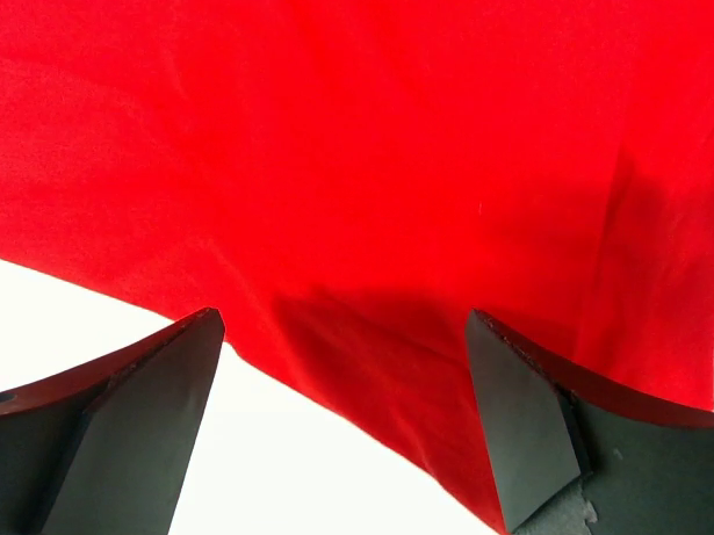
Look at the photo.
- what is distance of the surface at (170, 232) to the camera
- Looks like 0.210 m.
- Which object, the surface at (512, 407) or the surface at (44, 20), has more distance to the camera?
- It would be the surface at (44, 20).
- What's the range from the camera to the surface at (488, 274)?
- About 0.177 m from the camera.
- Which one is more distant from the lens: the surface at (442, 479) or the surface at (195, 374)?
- The surface at (442, 479) is deeper.
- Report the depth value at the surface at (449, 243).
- Approximately 0.180 m.
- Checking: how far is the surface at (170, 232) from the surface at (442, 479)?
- I get 0.167 m.
